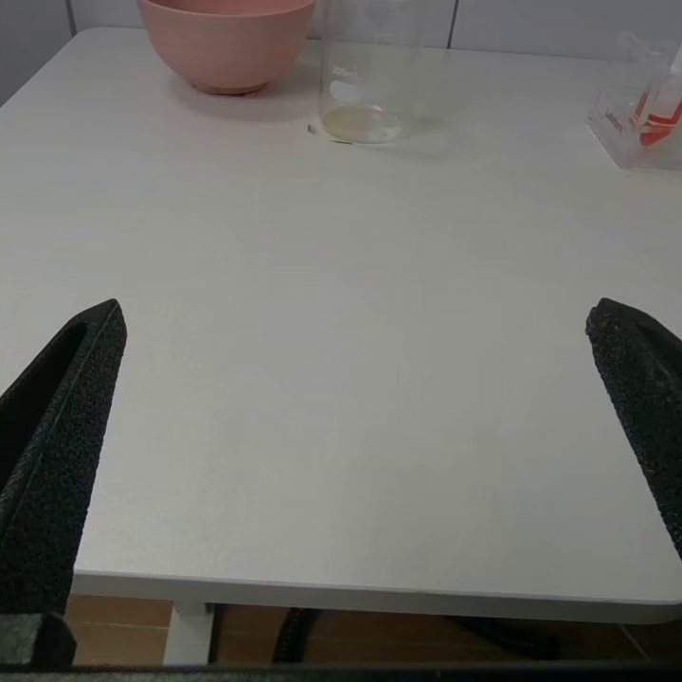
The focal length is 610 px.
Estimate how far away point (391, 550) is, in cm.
23.2
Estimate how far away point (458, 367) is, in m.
0.30
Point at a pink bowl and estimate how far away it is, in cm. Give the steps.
Pixel: (228, 44)
Endpoints: (153, 47), (302, 47)
Size in the image = 302 - 153 = 149 px
Actual size ≈ 12.0 cm
Depth = focal length × actual size / size in the image = 610 × 12.0 / 149 = 49.1 cm
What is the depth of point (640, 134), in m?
0.46
